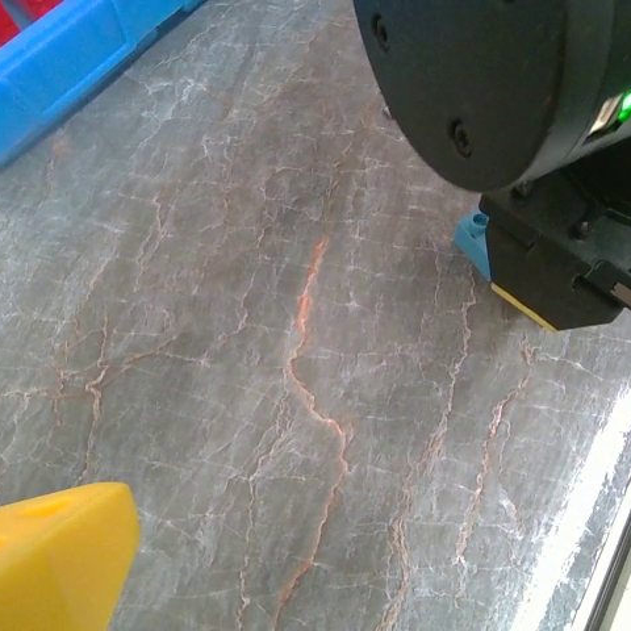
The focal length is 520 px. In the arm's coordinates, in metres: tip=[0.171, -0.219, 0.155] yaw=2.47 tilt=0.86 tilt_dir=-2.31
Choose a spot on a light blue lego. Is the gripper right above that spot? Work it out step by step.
Light blue lego: pixel (472, 241)
Spot straight below the gripper: (372, 524)
Gap right in the image ≈ 0.050 m
Gap up in the image ≈ 0.135 m
Image right, in the arm's axes = (cos(yaw), sin(yaw)) = (cos(2.47), sin(2.47)) = (-0.783, 0.622)
Image up, in the arm's axes = (-sin(yaw), cos(yaw)) = (-0.622, -0.783)
Move = gap right × image right + gap up × image up = 0.050 × (-0.783, 0.622) + 0.135 × (-0.622, -0.783) = (-0.123, -0.075) m
Goal = tip + move = (0.171, -0.219) + (-0.123, -0.075) = (0.048, -0.294) m
Distance to move = √((-0.123)² + (-0.075)²) = 0.144 m
Lined up (within 0.02 m)? 0.144 ≥ 0.02, so no
